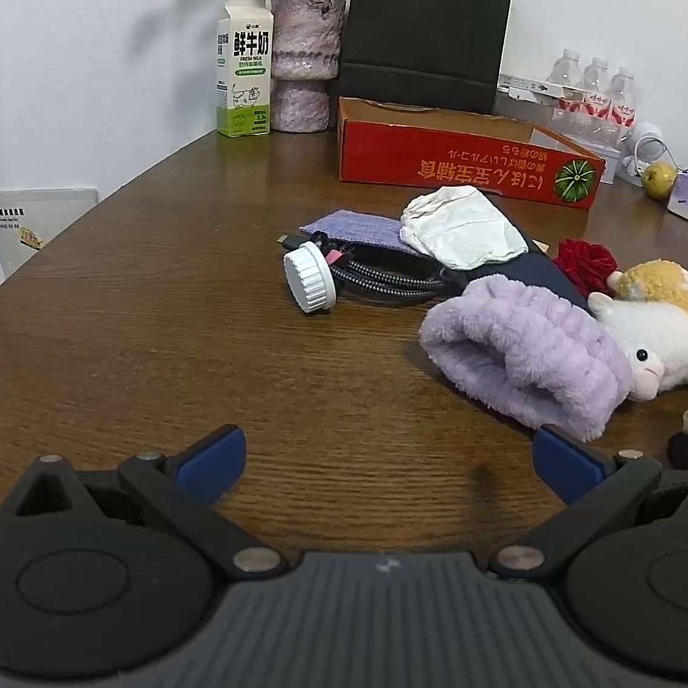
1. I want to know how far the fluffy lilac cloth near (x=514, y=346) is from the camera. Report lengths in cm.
18.3
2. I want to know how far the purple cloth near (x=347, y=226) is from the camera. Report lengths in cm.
32.8
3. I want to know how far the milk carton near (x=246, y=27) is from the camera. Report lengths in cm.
55.2
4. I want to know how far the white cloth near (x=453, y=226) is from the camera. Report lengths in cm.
30.2
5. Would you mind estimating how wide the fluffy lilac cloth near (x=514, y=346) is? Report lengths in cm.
6.2
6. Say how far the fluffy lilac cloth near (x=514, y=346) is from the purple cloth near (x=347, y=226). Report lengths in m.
0.186
